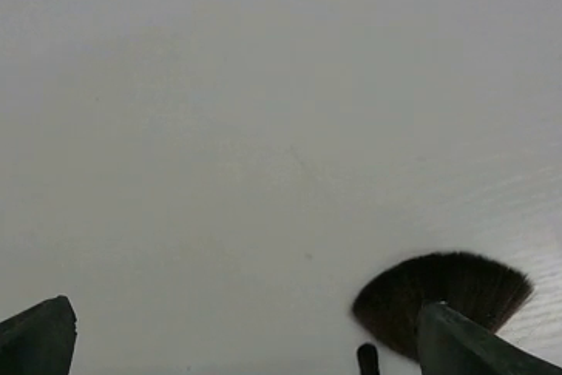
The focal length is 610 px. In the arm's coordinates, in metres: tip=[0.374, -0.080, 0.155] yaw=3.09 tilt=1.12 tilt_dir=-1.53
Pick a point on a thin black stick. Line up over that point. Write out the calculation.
Thin black stick: pixel (366, 352)
Where the gripper would land: (312, 347)
Error right in the picture ≈ 0.025 m
Error up in the picture ≈ -0.003 m
Picture right, in the arm's axes = (cos(yaw), sin(yaw)) = (cos(3.09), sin(3.09)) = (-0.999, 0.052)
Picture up, in the arm's axes = (-sin(yaw), cos(yaw)) = (-0.052, -0.999)
Move = error right × picture right + error up × picture up = 0.025 × (-0.999, 0.052) + (-0.003) × (-0.052, -0.999) = (-0.025, 0.004) m
Target = tip + move = (0.374, -0.080) + (-0.025, 0.004) = (0.349, -0.076) m
Length of the move = √((-0.025)² + 0.004²) = 0.025 m
Lined up before the move (within 0.02 m)? 0.025 ≥ 0.02, so no
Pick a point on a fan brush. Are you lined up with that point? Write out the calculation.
Fan brush: pixel (487, 290)
Where the gripper would land: (312, 347)
Error right in the picture ≈ 0.081 m
Error up in the picture ≈ 0.023 m
Picture right, in the arm's axes = (cos(yaw), sin(yaw)) = (cos(3.09), sin(3.09)) = (-0.999, 0.052)
Picture up, in the arm's axes = (-sin(yaw), cos(yaw)) = (-0.052, -0.999)
Move = error right × picture right + error up × picture up = 0.081 × (-0.999, 0.052) + 0.023 × (-0.052, -0.999) = (-0.082, -0.019) m
Target = tip + move = (0.374, -0.080) + (-0.082, -0.019) = (0.292, -0.099) m
Length of the move = √((-0.082)² + (-0.019)²) = 0.084 m
Lined up (within 0.02 m)? 0.084 ≥ 0.02, so no
